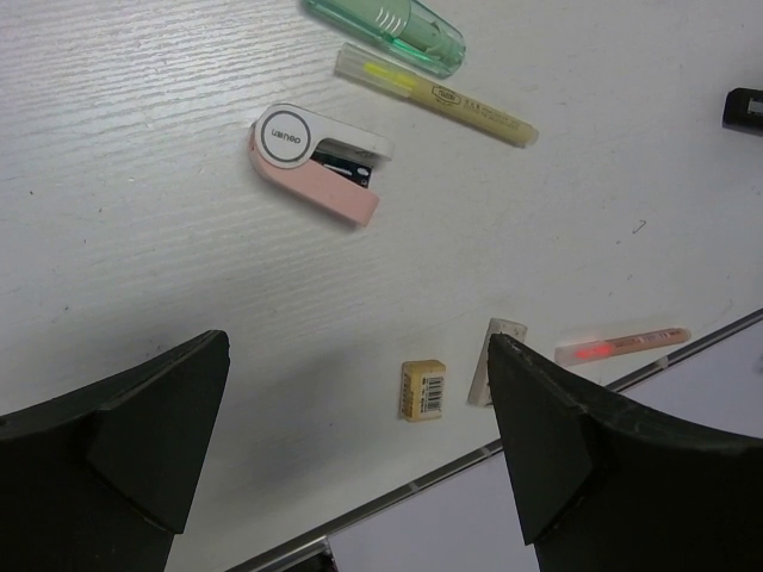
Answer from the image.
What's the distance from my viewpoint to the beige eraser located at (422, 390), in centimeters? Answer in JSON.
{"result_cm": 26.3}
Confirm or deny: the beige eraser located at (422, 390) is wider than 1 centimetre. Answer in JSON.
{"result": true}
What does the beige eraser located at (422, 390) measure lengthwise, in centimeters? Answer in JSON.
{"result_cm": 3.5}
